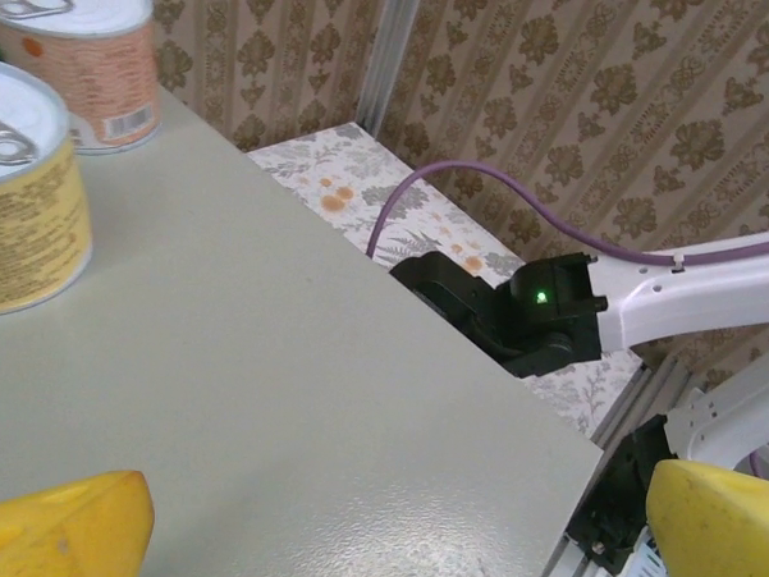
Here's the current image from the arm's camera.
Along the gripper's pointing direction, the yellow can at x=33, y=237 lies ahead of the fingertips by 10.1 cm.
The pink-labelled can at x=87, y=47 lies ahead of the gripper tips, along the gripper axis, by 17.7 cm.
The horizontal and vertical correction to target the pink-labelled can at x=87, y=47 is 13.6 cm left and 8.0 cm up.
Pointing the fingers straight at the yellow can at x=33, y=237 calls for a shift of 13.0 cm left and 1.7 cm up.
